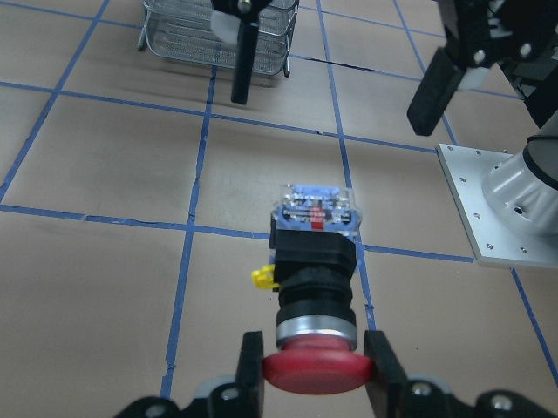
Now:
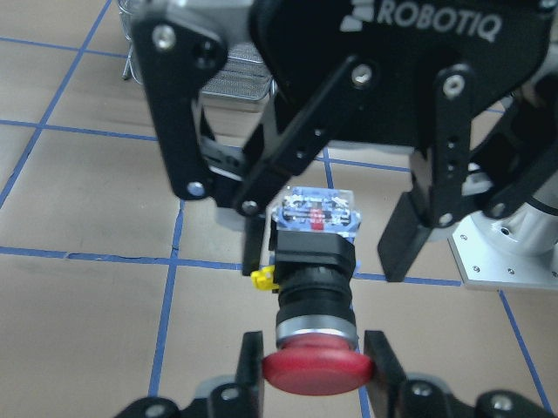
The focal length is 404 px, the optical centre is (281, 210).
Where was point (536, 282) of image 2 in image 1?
[548, 262]
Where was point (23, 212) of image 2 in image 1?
[40, 175]
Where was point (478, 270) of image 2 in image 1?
[491, 247]
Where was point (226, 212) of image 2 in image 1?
moved
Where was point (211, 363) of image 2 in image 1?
[228, 326]
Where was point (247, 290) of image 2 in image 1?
[263, 258]
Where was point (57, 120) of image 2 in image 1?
[72, 87]
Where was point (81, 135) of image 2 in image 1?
[97, 102]
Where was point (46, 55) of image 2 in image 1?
[61, 23]
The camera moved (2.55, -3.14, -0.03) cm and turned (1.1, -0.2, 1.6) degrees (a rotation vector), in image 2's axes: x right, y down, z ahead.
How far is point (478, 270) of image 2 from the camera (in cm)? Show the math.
Same point in image 1: (491, 247)
Lens distortion: small
Corrected for the turn = (491, 247) rotated by (-1.1, 0.2, -1.6) degrees = (494, 249)
Disparity in y = 249 − 270 = -21 px
Pixels from centre = 249 − 210 = 39 px
Depth = (focal length × move down − pixels from centre × move ahead) / disparity = (404 × (-3.14) − 39 × (-0.03)) / (-21) = (-1268.56 − (-1.17)) / (-21) = -1267.39 / (-21) = 60.4 cm
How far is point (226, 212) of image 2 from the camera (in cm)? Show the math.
Same point in image 1: it moved, so can't triangulate
Depth ≈ 14.3 cm
